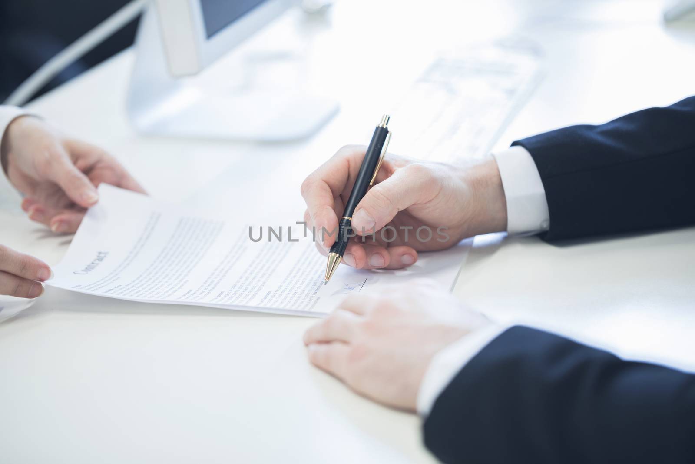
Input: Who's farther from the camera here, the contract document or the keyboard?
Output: keyboard
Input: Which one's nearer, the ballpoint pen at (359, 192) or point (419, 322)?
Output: point (419, 322)
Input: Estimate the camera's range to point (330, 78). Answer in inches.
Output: 41
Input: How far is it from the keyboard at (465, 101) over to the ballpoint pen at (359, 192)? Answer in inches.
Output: 10
